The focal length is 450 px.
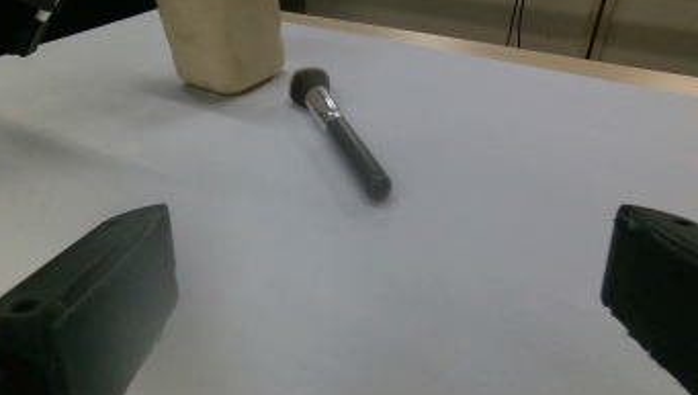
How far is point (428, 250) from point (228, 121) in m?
0.20

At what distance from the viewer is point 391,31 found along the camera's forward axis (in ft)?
1.88

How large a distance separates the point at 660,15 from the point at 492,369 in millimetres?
1445

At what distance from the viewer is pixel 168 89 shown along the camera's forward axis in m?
0.41

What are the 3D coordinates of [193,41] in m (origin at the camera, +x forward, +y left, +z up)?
(0.359, 0.127, 0.127)

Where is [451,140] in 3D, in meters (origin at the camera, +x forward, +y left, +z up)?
(0.313, -0.072, 0.040)

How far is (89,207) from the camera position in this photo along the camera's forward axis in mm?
269

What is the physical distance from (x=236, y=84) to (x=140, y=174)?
124 mm

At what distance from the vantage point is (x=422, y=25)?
1574 mm

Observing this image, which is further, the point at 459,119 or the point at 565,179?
the point at 459,119

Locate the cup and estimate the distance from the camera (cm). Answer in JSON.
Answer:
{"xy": [213, 15], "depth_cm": 33.9}

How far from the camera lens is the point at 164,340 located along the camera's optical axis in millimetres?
193

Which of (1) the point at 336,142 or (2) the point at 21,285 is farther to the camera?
(1) the point at 336,142

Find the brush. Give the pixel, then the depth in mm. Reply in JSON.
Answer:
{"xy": [344, 140], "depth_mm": 291}

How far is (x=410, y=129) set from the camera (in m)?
0.33

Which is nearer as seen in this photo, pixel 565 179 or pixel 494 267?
pixel 494 267

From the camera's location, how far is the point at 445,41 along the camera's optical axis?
52.8 centimetres

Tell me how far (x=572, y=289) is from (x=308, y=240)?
5.14 inches

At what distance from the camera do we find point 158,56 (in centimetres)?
47.6
